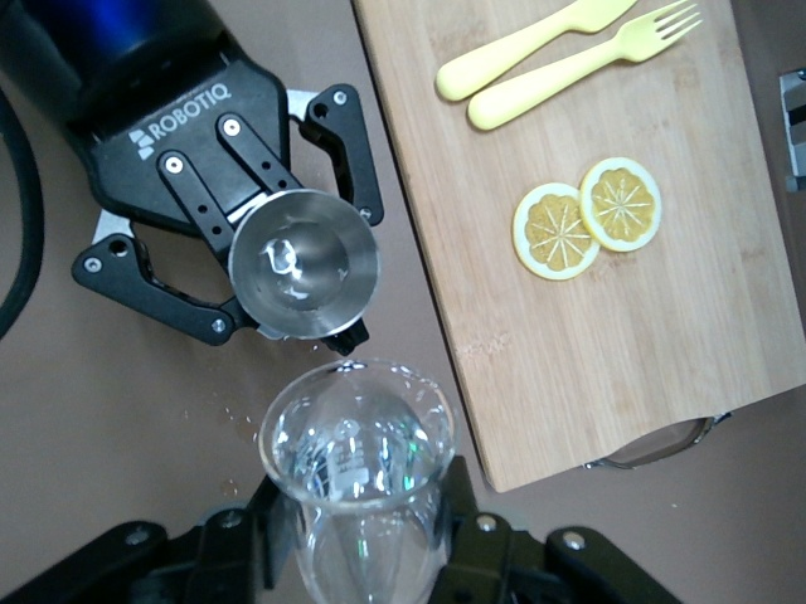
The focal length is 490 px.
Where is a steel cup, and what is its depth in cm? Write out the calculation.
Pixel: (304, 264)
Edge pixels: (228, 264), (379, 264)
Apparent size = 379 - 228 = 151 px
Real size: about 4.6 cm
Depth = focal length * real size / apparent size = 490 * 4.6 / 151 = 14.9 cm
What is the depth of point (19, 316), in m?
0.27
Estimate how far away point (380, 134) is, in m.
0.30
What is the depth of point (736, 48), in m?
0.32
